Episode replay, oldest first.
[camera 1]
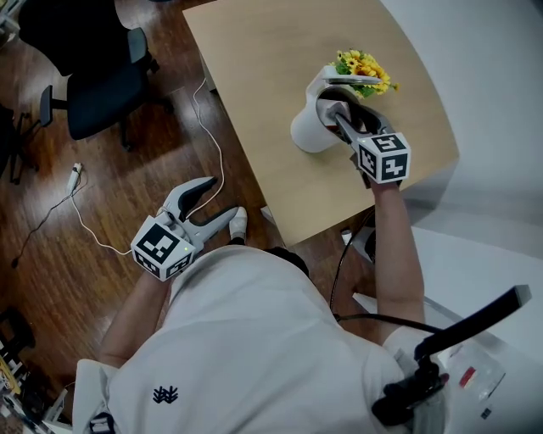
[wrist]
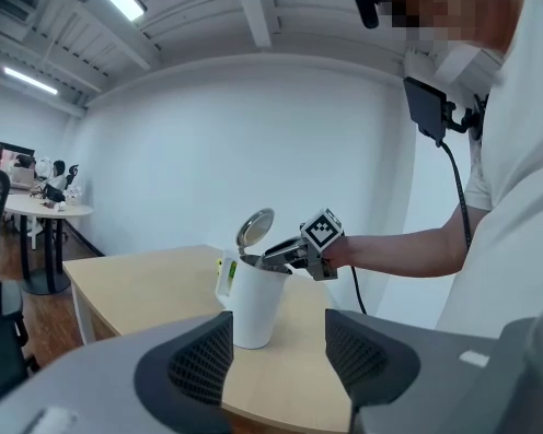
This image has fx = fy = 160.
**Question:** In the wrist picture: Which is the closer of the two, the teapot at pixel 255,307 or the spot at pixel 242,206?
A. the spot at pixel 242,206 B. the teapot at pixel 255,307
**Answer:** B.

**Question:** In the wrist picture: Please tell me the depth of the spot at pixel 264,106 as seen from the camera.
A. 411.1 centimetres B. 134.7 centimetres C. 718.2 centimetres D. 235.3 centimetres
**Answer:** B.

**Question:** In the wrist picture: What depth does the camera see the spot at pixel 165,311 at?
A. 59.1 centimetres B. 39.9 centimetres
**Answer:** B.

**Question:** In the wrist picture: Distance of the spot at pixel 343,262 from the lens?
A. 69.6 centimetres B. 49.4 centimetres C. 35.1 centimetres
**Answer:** C.

